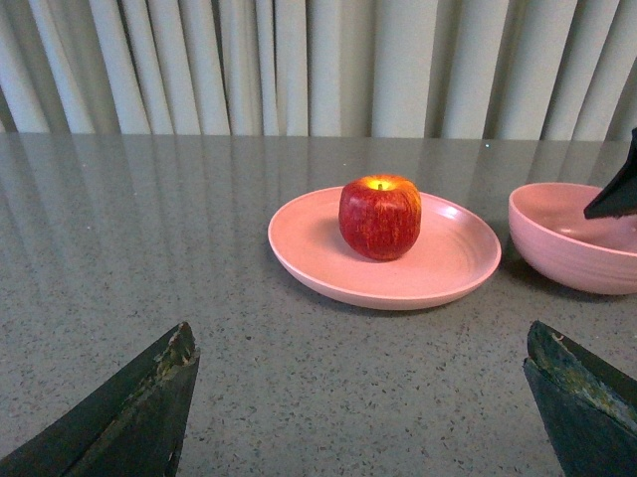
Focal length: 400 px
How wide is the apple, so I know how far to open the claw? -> roughly 6.6 cm
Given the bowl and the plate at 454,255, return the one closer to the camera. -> The bowl is the nearer one.
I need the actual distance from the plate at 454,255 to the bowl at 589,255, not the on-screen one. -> Estimated: 10.3 cm.
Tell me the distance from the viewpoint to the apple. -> 30.7 cm or so.
